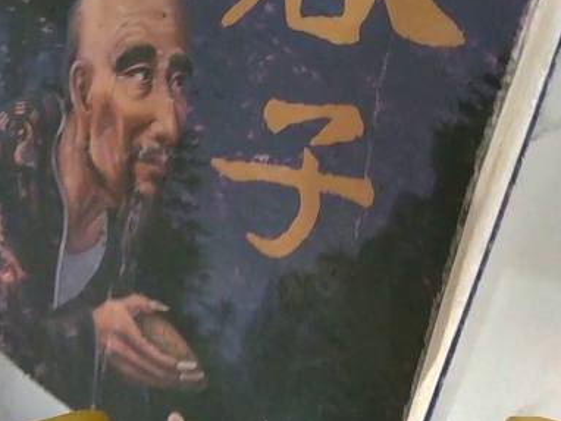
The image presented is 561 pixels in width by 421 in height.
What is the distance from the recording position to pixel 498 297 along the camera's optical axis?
110mm

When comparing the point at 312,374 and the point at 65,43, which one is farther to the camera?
the point at 65,43

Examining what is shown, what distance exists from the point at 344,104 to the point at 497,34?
29 mm

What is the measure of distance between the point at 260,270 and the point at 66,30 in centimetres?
7.8

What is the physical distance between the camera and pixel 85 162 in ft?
0.477

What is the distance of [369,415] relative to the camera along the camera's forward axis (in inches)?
4.24

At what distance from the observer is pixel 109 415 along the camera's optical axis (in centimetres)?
15.1

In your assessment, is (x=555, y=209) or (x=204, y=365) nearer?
(x=555, y=209)

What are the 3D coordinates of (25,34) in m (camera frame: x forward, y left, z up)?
(0.153, 0.066, 0.046)

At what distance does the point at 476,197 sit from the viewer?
89 millimetres

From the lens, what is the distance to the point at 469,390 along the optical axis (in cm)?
11.6

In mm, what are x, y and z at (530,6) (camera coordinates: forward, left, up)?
(79, -35, 28)

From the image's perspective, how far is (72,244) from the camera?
15.2cm

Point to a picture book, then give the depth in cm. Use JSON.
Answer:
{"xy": [276, 159], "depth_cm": 11.2}

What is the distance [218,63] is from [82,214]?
5.7cm

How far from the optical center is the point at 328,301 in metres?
0.110

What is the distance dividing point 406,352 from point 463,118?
1.65 inches
